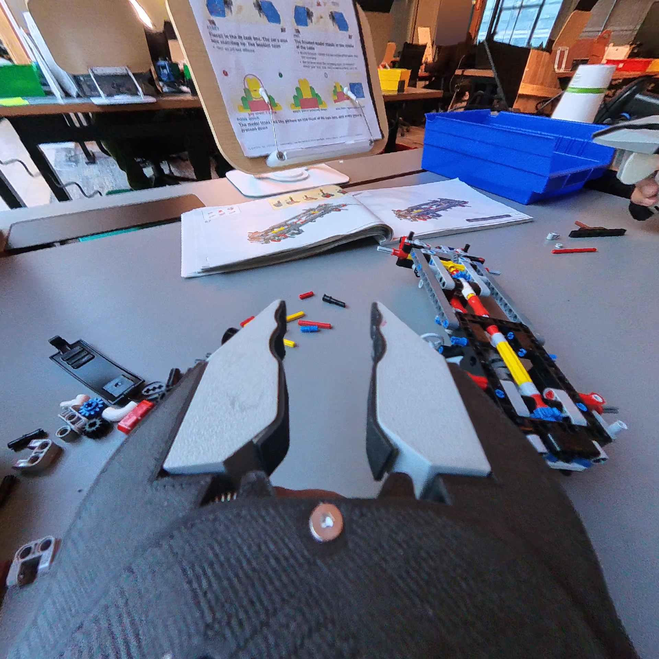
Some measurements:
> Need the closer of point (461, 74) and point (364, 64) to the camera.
point (364, 64)
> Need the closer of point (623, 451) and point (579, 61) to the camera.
point (623, 451)
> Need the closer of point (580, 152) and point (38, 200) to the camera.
point (580, 152)
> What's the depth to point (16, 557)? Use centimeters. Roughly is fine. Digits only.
13
